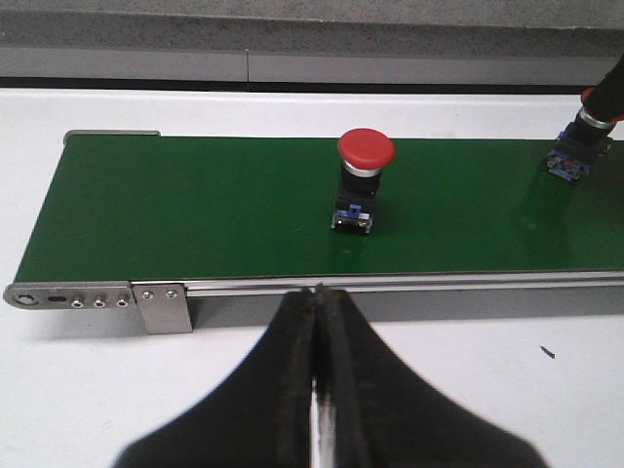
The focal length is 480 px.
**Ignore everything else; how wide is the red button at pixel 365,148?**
37 mm

